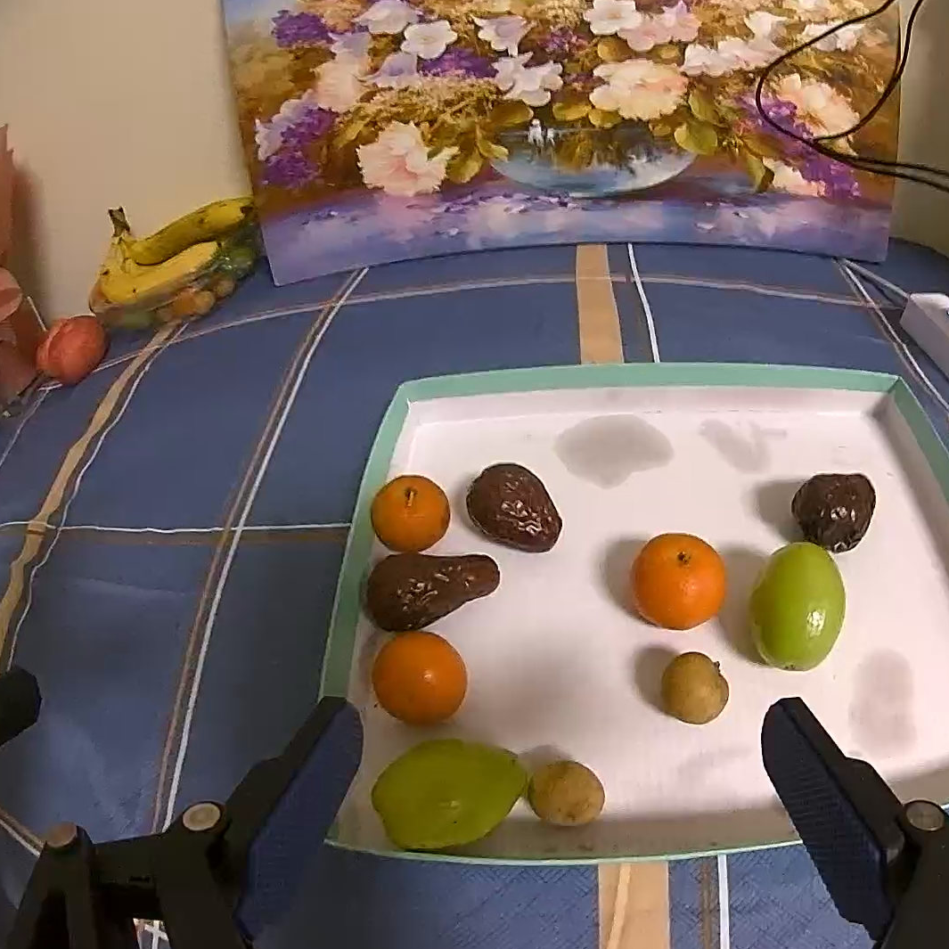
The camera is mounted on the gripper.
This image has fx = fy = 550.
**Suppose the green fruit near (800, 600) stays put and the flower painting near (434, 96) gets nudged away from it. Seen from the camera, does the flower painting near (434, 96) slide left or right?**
left

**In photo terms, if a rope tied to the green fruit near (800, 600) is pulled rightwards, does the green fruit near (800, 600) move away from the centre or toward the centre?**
away from the centre

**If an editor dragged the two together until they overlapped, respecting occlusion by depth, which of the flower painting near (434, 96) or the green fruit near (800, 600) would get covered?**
the flower painting

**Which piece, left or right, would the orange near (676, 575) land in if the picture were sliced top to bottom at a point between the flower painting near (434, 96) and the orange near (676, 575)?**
right

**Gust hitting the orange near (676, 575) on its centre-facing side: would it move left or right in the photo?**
right

